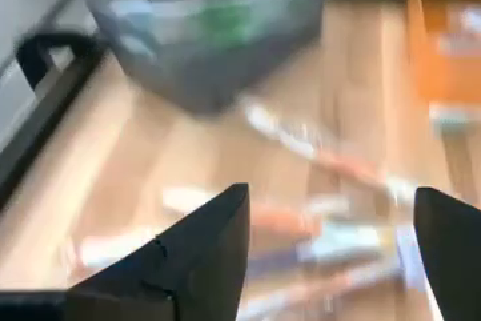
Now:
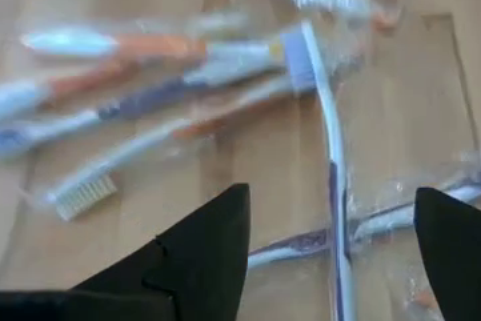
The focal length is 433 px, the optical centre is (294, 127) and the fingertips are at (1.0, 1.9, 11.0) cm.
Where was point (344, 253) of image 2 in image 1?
out of view
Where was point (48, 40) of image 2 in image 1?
[177, 196]
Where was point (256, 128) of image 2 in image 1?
[355, 309]
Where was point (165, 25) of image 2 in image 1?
[275, 200]
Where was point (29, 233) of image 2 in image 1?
out of view
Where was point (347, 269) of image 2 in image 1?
out of view
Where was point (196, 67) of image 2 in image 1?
[308, 243]
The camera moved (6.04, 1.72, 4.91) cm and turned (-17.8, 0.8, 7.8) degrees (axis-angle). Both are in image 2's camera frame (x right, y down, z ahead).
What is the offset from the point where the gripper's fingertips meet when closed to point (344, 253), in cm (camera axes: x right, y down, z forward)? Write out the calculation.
In image 1: out of view, so can't triangulate
Depth by eye ≈ 16.3 cm
Right of the camera = (x - centre x) × depth / focal length = (344 - 294) × 16.3 / 433 = 1.9 cm
Down from the camera = (y - centre y) × depth / focal length = (253 - 127) × 16.3 / 433 = 4.7 cm
From the fingertips = (right, down, depth) - fingertips = (1.9, 4.7, 16.3) - (1.0, 1.9, 11.0) = (0.9, 2.8, 5.3) cm
Would closing now pinch that exact spot? no
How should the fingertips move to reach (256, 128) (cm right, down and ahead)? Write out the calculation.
In image 1: (355, 309)
Lens distortion: small
Corrected for the turn = (355, 309) rotated by (17.8, -0.8, -7.8) degrees = (358, 156)
Disparity in x = 358 - 256 = 102 px
Pixels from centre = 358 - 294 = 64 px
Depth = (focal length × move right - pixels from centre × move ahead) / disparity = (433 × 6.04 - 64 × 4.91) / 102 = (2615.32 - 314.24) / 102 = 2301.08 / 102 = 22.6 cm
Right of the camera = (x - centre x) × depth / focal length = (256 - 294) × 22.6 / 433 = -2.0 cm
Down from the camera = (y - centre y) × depth / focal length = (128 - 127) × 22.6 / 433 = 0.1 cm
From the fingertips = (right, down, depth) - fingertips = (-2.0, 0.1, 22.6) - (1.0, 1.9, 11.0) = (-3.0, -1.8, 11.6) cm
Would closing now pinch that exact spot? no
